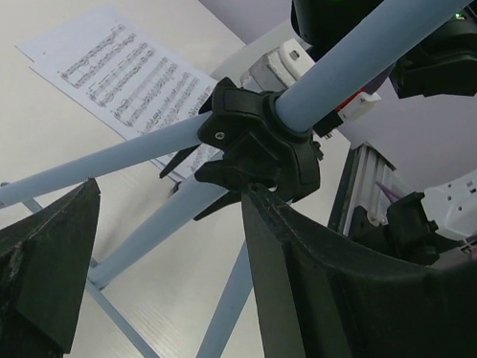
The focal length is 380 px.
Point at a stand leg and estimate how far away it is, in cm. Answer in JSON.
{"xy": [238, 289], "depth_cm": 19.7}
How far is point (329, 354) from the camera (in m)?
0.069
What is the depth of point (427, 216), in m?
0.504
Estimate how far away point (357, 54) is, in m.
0.143
